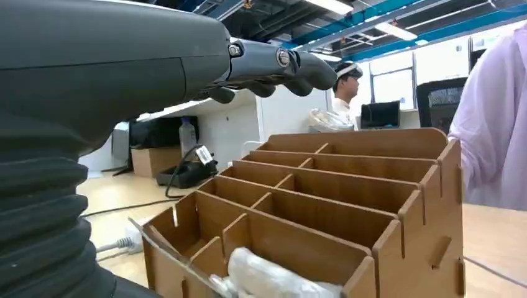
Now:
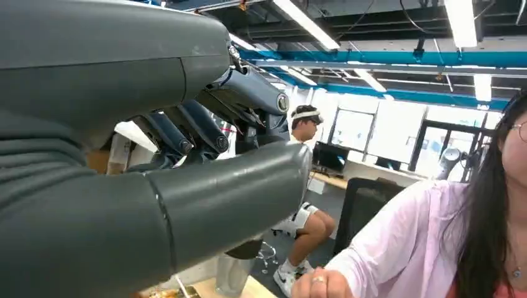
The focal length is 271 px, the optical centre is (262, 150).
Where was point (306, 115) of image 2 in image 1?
[343, 72]
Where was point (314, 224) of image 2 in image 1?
hidden
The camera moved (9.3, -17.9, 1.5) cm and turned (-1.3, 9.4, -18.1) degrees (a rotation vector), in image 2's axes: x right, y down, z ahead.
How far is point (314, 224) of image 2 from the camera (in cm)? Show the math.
In image 1: hidden, so can't triangulate
Estimated depth ≈ 194.4 cm
